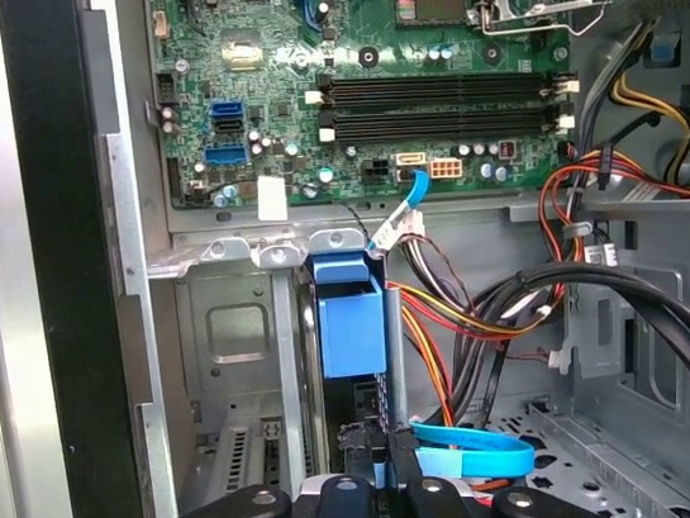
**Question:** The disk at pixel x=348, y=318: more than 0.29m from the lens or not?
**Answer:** No

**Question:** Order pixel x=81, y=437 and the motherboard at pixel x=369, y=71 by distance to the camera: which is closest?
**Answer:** pixel x=81, y=437

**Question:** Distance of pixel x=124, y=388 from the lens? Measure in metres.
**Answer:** 0.139

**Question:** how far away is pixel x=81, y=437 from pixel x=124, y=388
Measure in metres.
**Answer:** 0.018

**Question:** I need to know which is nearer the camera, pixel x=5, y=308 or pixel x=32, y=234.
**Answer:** pixel x=32, y=234

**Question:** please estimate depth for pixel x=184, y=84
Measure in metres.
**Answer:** 0.284

